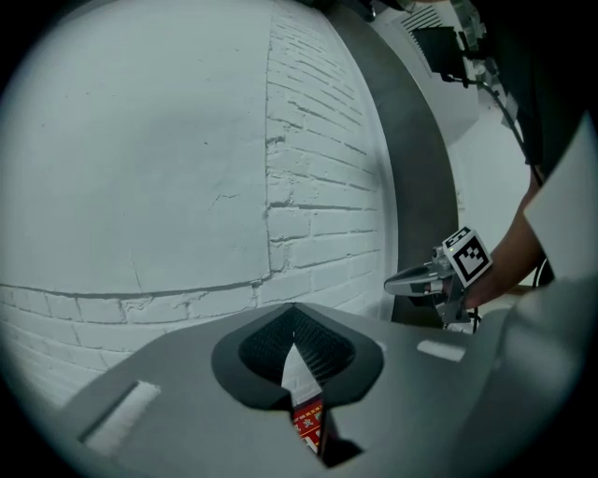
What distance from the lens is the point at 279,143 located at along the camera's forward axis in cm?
25.7

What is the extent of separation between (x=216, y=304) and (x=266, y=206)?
0.190m

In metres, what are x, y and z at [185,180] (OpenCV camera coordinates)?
(-0.173, -0.087, 0.175)

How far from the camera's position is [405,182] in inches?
17.15

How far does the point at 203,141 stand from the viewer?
0.598 feet

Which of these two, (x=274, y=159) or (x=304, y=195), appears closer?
(x=274, y=159)

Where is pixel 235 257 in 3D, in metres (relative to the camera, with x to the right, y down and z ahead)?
(-0.102, 0.033, 0.218)

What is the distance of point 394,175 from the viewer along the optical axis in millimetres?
462

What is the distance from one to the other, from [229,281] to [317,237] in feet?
0.640

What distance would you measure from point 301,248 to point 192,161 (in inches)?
9.92

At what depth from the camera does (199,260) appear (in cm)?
18.9

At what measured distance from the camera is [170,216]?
0.545ft

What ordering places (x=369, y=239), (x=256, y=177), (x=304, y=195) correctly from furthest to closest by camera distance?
(x=369, y=239) → (x=304, y=195) → (x=256, y=177)

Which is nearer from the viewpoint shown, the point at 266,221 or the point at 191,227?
the point at 191,227

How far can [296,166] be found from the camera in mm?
279

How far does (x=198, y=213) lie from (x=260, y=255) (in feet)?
0.397

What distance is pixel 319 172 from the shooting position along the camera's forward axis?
310 mm
